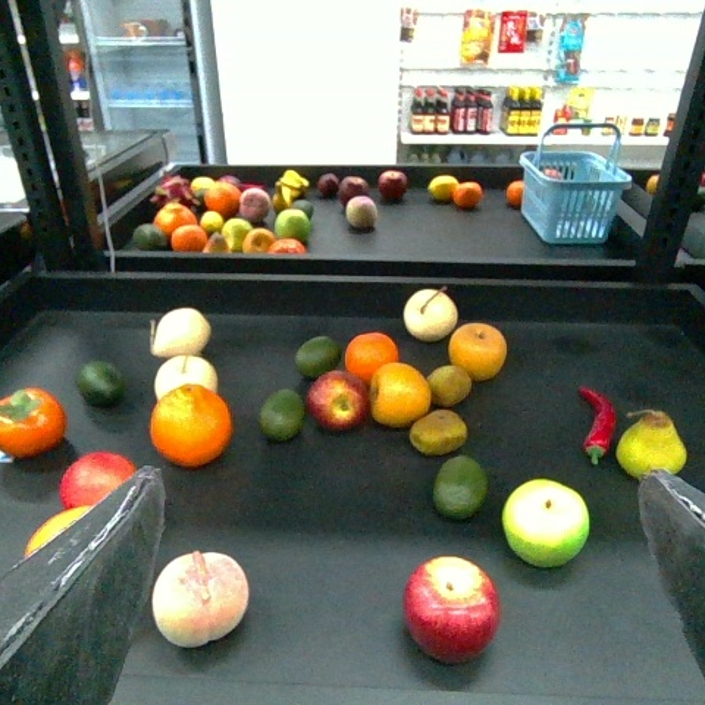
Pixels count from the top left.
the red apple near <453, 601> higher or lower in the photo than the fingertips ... Lower
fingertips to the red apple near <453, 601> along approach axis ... 24.4 centimetres
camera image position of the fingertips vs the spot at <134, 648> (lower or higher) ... Higher
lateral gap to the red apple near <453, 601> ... Right: 7.7 centimetres
